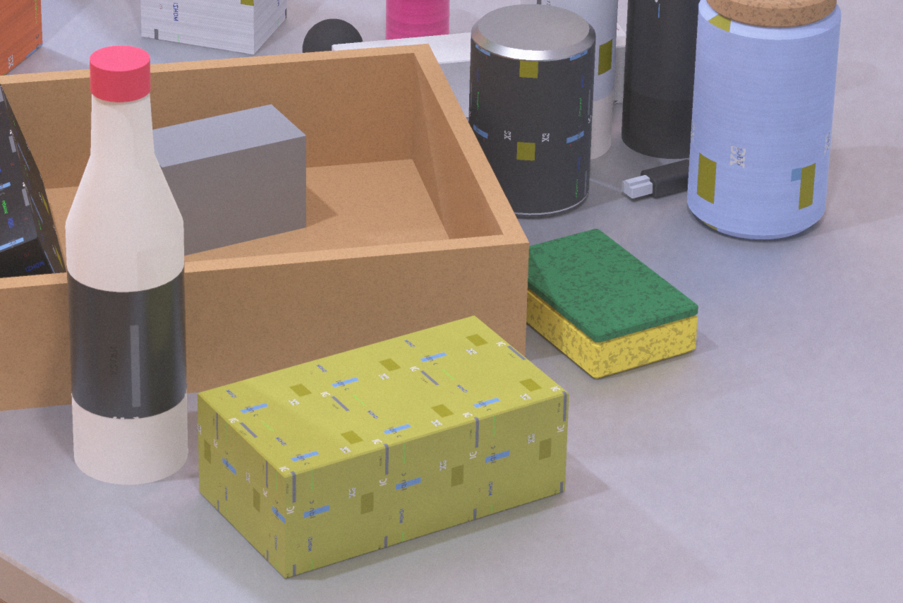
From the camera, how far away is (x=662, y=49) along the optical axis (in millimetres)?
2119

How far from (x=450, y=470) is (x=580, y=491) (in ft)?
0.281

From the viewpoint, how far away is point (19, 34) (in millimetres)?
2245

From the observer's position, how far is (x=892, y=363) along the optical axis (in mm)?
1940

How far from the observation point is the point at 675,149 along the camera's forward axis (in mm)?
2151

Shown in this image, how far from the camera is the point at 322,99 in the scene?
210.7cm

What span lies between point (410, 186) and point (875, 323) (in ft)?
1.008

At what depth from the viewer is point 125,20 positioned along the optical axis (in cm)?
231.6

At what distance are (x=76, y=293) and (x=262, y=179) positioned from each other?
0.915 feet

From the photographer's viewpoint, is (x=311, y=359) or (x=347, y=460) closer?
(x=347, y=460)

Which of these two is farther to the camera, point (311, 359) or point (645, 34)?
point (645, 34)

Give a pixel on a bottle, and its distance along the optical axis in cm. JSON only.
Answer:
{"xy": [125, 288], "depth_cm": 175.6}

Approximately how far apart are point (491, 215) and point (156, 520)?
10.93 inches

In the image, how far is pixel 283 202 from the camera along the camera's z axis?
6.704 feet

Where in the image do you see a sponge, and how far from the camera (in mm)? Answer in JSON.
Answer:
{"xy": [605, 305], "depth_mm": 1930}

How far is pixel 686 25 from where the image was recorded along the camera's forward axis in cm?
211.0

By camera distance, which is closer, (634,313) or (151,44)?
(634,313)

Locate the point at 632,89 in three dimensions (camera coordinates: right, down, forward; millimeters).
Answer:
(112, -131, 2147)

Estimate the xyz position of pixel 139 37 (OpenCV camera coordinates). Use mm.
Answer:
(-206, -174, 2294)
